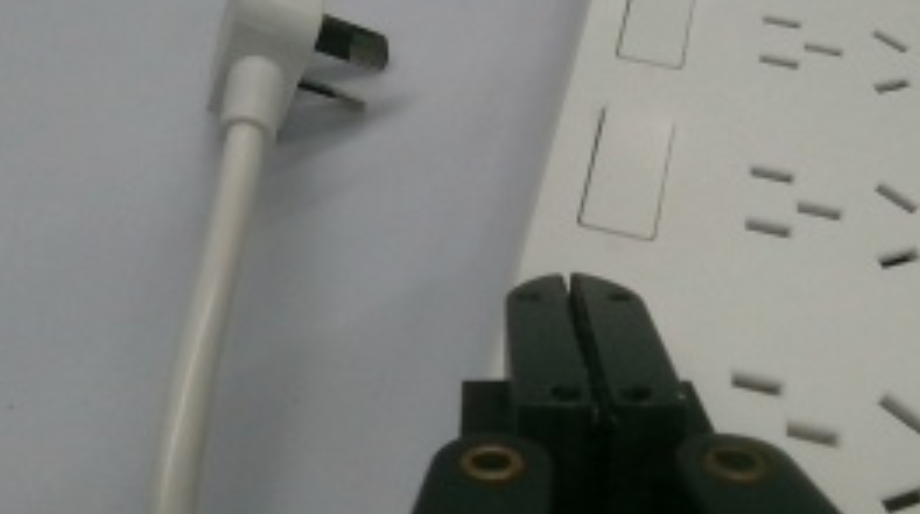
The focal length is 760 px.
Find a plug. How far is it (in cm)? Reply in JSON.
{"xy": [281, 26], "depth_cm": 14.9}
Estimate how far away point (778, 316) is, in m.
0.127
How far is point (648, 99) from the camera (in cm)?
15.1
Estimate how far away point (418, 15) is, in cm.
19.8
